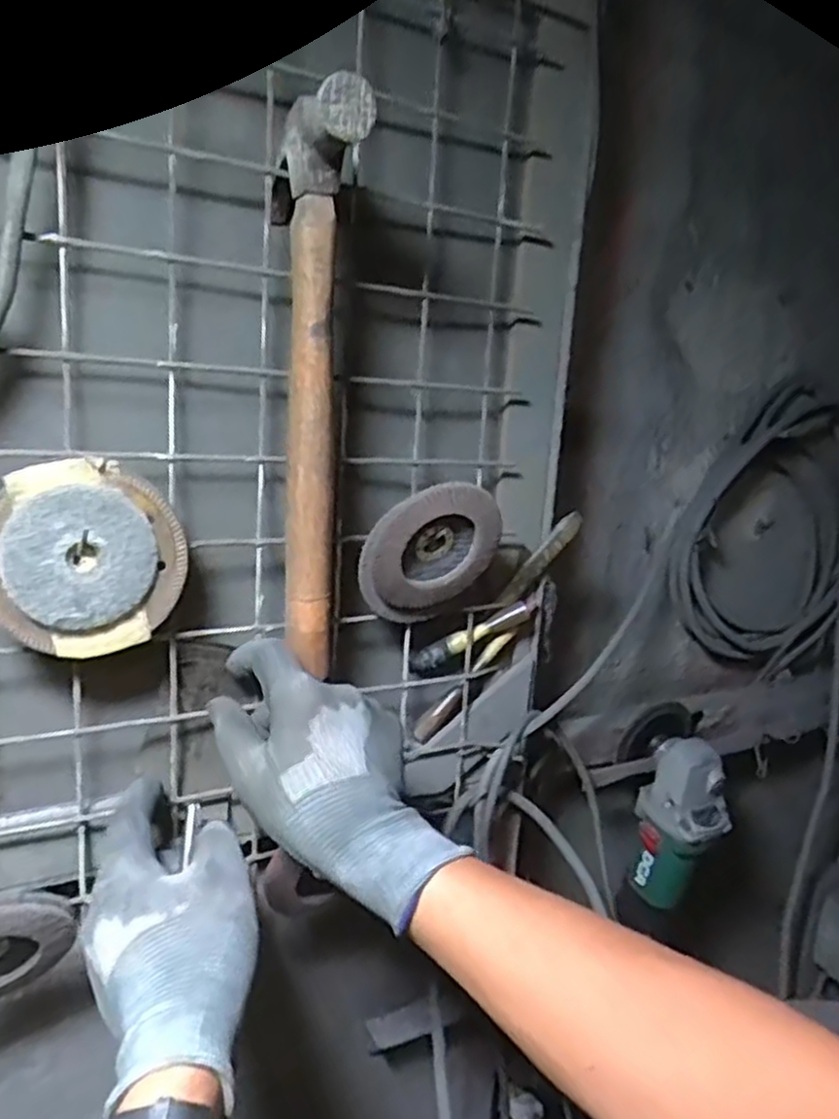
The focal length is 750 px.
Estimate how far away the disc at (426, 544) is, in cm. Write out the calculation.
Edge pixels: (363, 600), (494, 498)
Real size across the view ~ 11.3 cm
Apparent size = sqrt((494 - 363)**2 + (600 - 498)**2) = 166 px
Distance from the camera = focal length * real size / apparent size = 750 * 11.3 / 166 = 51.1 cm
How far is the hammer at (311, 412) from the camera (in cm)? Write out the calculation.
Edge pixels: (334, 72), (288, 646)
Real size across the view ~ 32.8 cm
Apparent size = sqrt((334 - 288)**2 + (646 - 72)**2) = 576 px
Distance from the camera = focal length * real size / apparent size = 750 * 32.8 / 576 = 42.7 cm
